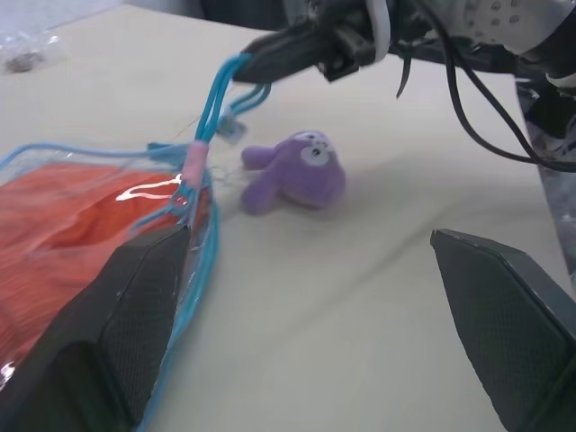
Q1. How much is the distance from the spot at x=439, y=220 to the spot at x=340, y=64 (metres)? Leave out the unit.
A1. 0.165

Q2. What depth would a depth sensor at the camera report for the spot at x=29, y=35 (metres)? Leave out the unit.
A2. 0.619

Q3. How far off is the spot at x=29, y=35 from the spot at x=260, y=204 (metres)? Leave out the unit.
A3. 0.605

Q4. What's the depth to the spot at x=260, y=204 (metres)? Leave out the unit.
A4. 0.319

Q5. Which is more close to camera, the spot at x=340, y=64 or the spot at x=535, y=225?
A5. spot at x=340, y=64

